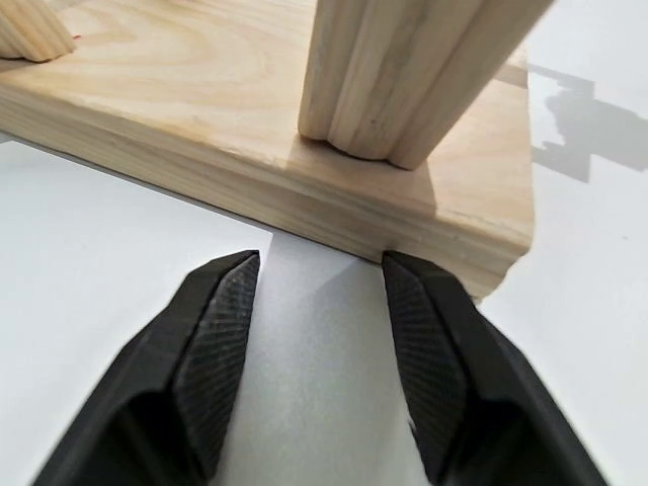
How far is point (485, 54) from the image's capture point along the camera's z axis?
6.1 cm

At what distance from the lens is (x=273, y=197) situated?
9.7 centimetres

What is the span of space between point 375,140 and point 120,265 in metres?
0.092

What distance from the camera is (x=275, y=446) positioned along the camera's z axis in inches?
3.08

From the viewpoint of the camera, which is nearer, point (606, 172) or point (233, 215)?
point (233, 215)

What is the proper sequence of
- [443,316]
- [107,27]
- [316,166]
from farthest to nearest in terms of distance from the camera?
[107,27]
[316,166]
[443,316]

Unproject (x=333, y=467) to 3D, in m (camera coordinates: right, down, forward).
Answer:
(0.003, 0.054, 0.077)

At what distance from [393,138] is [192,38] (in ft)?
0.339

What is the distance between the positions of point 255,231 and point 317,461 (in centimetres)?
7.3

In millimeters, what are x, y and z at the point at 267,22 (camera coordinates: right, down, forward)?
(-25, -105, 141)

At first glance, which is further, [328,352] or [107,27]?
[107,27]

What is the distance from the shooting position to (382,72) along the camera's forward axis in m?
0.067

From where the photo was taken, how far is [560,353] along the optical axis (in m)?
0.096

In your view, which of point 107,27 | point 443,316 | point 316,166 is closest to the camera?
point 443,316

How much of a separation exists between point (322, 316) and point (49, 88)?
120mm

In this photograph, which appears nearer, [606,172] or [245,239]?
[245,239]

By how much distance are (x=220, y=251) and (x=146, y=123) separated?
4.5 cm

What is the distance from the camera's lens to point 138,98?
3.85 inches

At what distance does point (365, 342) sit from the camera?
9.5 centimetres

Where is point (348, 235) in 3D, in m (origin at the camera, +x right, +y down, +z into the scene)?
(0.008, -0.005, 0.098)

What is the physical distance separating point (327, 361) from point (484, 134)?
0.089 metres

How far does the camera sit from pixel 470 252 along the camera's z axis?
0.277ft

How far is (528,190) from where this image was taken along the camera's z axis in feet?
0.287
